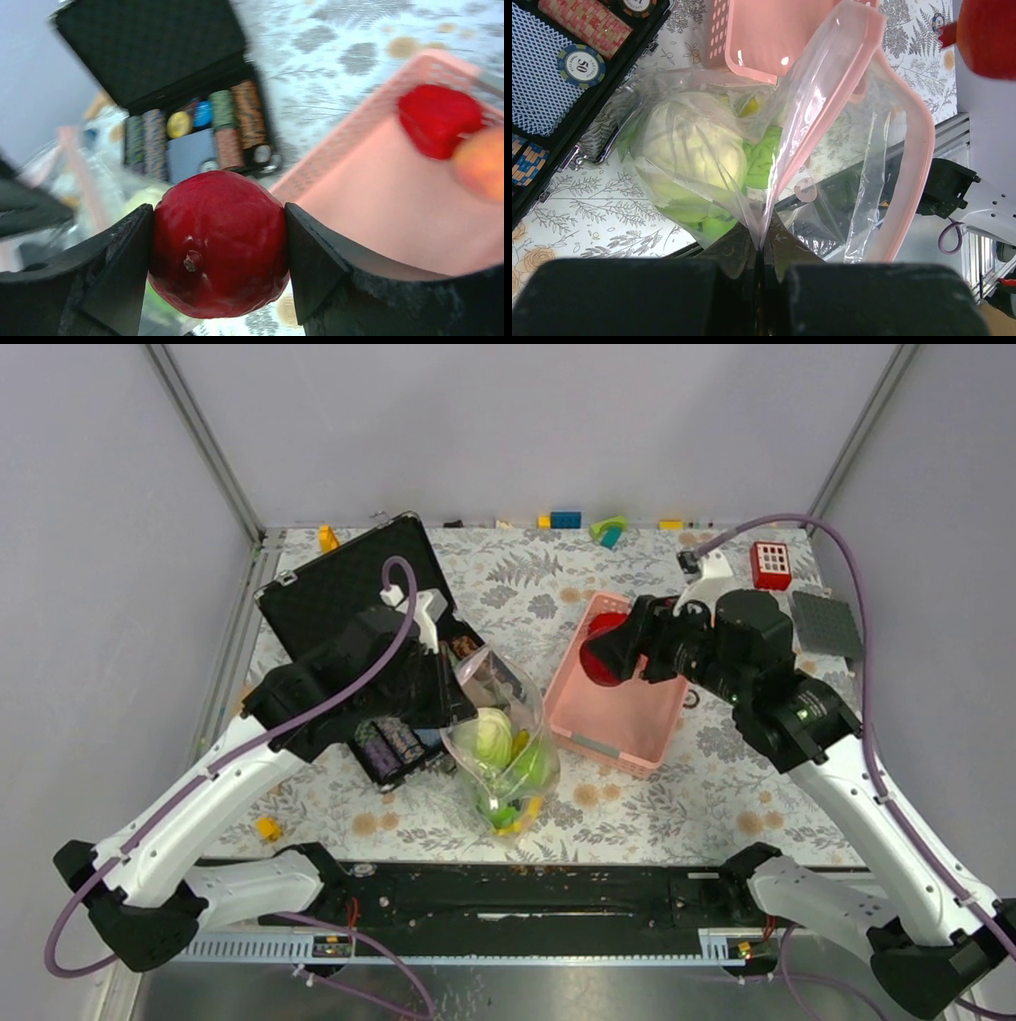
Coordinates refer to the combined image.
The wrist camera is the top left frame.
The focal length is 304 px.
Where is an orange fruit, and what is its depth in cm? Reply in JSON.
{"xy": [488, 165], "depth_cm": 29.9}
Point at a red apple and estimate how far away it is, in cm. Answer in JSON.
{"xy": [218, 241], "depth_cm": 11.2}
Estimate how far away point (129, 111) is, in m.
0.616
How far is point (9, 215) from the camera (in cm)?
25.4
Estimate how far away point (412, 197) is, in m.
0.380
